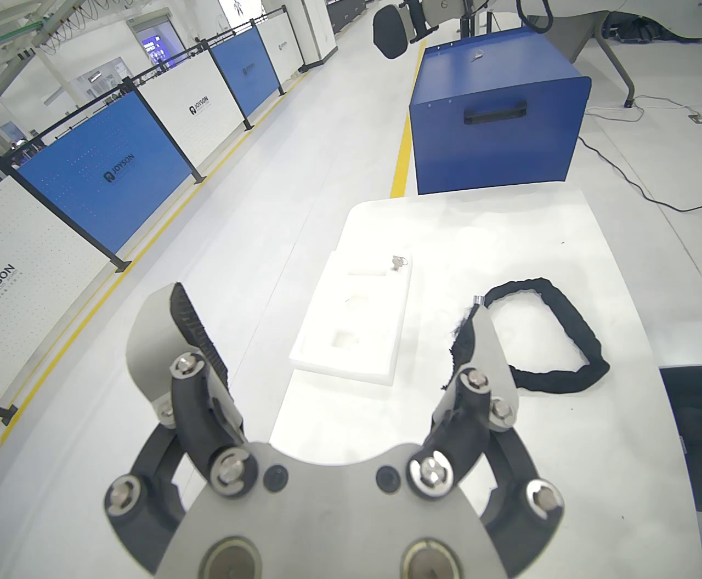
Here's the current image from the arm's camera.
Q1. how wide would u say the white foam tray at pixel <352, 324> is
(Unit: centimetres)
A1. About 20.5 cm.

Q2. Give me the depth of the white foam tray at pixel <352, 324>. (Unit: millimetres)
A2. Depth: 533 mm.

